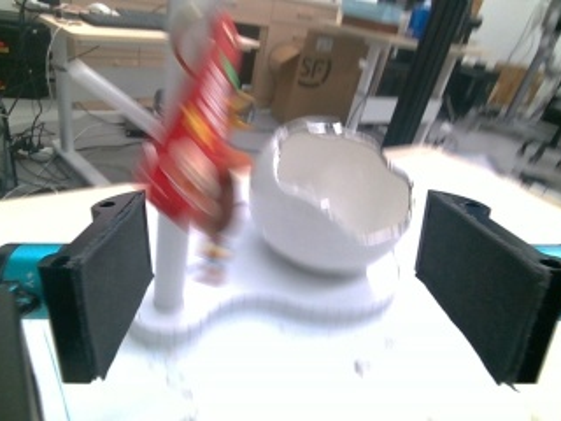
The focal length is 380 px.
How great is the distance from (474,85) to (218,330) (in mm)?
4728

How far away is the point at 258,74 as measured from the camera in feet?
9.630

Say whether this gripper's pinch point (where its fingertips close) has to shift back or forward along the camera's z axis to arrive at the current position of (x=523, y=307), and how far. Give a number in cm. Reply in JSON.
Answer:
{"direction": "back", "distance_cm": 4.0}

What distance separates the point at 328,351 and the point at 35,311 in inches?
9.15

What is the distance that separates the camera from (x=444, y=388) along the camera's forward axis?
0.268m

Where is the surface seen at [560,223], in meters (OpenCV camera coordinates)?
(0.409, 0.019, 0.590)

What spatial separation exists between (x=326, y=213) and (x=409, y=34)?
2.400m

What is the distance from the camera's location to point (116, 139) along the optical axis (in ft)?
6.690

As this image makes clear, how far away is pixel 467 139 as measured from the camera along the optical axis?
3.679m

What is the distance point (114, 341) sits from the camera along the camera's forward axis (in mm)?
78

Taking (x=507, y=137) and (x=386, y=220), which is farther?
(x=507, y=137)

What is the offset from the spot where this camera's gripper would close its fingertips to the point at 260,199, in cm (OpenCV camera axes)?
(-1.7, -1.6, 18.0)

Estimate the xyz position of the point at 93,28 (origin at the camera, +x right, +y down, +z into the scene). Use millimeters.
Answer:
(-630, -612, 1231)

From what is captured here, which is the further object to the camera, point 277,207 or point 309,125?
point 309,125

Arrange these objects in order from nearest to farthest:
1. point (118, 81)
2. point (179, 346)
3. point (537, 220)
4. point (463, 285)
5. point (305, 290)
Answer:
point (463, 285) → point (179, 346) → point (305, 290) → point (537, 220) → point (118, 81)

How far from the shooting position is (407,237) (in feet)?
1.466

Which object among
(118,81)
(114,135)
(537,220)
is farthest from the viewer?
(114,135)

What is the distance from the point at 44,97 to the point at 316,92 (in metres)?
1.838

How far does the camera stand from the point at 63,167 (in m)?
1.661

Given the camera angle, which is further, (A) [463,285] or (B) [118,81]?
(B) [118,81]

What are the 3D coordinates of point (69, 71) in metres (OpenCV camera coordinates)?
(-0.847, -0.559, 1.455)

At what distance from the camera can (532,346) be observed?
74 millimetres

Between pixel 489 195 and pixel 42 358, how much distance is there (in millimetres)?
642

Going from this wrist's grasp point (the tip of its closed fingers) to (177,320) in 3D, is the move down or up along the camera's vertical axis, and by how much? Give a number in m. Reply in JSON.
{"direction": "down", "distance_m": 0.065}

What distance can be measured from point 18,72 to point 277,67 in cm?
169.0

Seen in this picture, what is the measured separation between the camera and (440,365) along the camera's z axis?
287mm

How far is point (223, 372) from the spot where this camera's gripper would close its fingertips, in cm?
15.9
